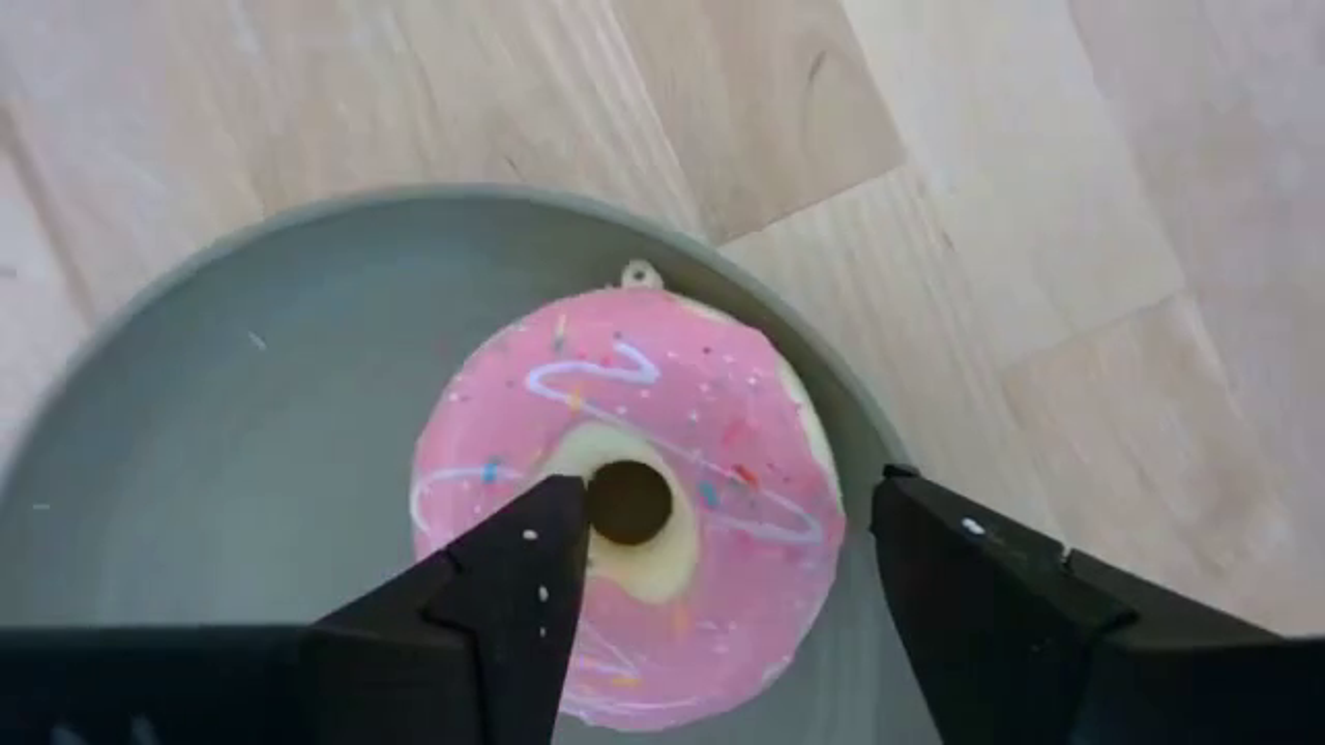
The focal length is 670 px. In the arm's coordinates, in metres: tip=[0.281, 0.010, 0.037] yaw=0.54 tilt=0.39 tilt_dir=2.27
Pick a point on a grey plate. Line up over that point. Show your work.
Grey plate: pixel (187, 477)
Where the gripper would land: (728, 479)
Gap right in the picture ≈ -0.128 m
Gap up in the picture ≈ -0.005 m
Picture right, in the arm's axes = (cos(yaw), sin(yaw)) = (cos(0.54), sin(0.54)) = (0.858, 0.514)
Picture up, in the arm's axes = (-sin(yaw), cos(yaw)) = (-0.514, 0.858)
Move = gap right × picture right + gap up × picture up = -0.128 × (0.858, 0.514) + (-0.005) × (-0.514, 0.858) = (-0.107, -0.070) m
New position = tip + move = (0.281, 0.010) + (-0.107, -0.070) = (0.174, -0.060) m
Length of the move = √((-0.107)² + (-0.070)²) = 0.128 m
Lined up to begin with (within 0.02 m)? 0.128 ≥ 0.02, so no
